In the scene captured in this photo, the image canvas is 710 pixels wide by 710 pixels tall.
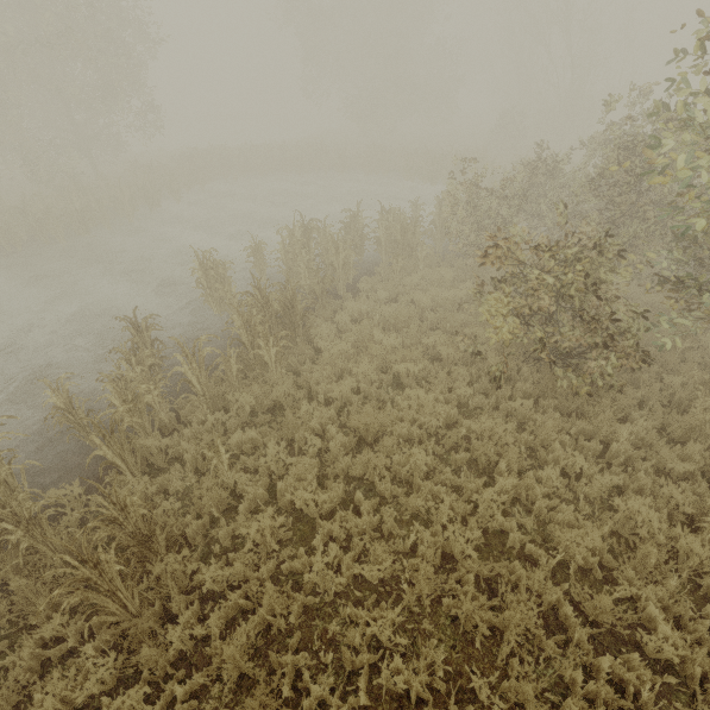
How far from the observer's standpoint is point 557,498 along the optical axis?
18.8 feet

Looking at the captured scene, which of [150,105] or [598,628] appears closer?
[598,628]

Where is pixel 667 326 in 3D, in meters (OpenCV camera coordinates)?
(5.79, -0.53, 6.86)

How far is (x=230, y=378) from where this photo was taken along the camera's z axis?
7663 millimetres

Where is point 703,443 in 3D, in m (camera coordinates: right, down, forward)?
(5.56, 1.40, 5.93)

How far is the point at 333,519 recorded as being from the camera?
5600 millimetres

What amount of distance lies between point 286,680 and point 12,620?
3.37 meters

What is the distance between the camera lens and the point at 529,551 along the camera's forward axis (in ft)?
17.1

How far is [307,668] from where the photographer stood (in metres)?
4.37

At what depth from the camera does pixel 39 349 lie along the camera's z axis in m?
10.2

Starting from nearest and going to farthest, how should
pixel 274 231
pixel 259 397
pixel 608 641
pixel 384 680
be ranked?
1. pixel 384 680
2. pixel 608 641
3. pixel 259 397
4. pixel 274 231

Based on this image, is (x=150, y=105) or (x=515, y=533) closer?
(x=515, y=533)

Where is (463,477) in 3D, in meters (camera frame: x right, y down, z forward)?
(1.73, 1.94, 6.02)

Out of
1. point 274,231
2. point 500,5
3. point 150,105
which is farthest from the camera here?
point 500,5

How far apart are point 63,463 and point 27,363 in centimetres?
429

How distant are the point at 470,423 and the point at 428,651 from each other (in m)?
3.56

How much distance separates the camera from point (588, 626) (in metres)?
4.53

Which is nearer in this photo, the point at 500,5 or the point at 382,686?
the point at 382,686

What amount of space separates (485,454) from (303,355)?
4650mm

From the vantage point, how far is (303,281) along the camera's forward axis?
10.7 m

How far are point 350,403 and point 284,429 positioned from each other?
146cm

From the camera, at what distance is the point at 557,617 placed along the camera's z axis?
462 centimetres
